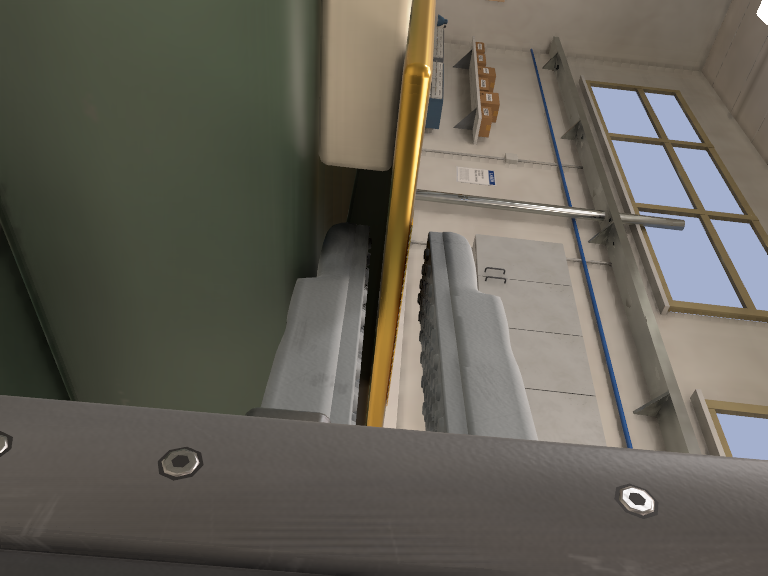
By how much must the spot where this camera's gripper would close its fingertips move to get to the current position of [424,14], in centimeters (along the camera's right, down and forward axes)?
(0.5, -4.6, -4.0)

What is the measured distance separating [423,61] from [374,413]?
96 mm

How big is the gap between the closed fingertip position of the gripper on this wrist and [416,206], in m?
4.597

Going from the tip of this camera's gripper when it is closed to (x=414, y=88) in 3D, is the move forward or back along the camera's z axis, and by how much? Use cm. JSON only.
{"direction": "back", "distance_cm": 5.5}

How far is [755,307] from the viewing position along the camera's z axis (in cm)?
411.6

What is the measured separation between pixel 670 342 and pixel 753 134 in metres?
3.153

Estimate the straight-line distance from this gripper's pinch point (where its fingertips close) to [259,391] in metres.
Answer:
0.049

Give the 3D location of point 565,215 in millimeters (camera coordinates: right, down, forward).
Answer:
(1312, -524, 4635)

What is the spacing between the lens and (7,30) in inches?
4.26

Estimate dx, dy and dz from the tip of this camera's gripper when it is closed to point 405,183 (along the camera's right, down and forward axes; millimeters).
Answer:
(1, -13, -42)

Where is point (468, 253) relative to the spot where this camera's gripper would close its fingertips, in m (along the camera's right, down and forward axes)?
(0.017, -0.001, -0.014)

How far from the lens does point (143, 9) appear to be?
104 millimetres

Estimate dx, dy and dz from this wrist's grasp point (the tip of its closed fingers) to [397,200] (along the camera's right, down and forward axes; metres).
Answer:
(0.000, -0.010, -0.039)

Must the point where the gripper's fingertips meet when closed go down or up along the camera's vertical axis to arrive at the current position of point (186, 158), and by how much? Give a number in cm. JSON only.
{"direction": "up", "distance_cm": 1.8}

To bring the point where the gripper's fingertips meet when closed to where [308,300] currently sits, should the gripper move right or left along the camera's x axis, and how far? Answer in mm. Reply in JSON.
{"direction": "left", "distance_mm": 18}

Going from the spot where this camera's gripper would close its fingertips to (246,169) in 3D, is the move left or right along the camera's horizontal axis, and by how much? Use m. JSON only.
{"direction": "left", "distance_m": 0.029}

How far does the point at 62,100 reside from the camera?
11.6 cm

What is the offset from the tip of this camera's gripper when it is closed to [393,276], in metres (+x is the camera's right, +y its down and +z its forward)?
(-0.001, 0.004, -0.026)

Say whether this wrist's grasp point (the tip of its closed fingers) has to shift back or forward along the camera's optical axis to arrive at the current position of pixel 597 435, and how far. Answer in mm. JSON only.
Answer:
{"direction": "forward", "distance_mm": 2758}

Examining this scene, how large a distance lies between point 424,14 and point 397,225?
41 millimetres
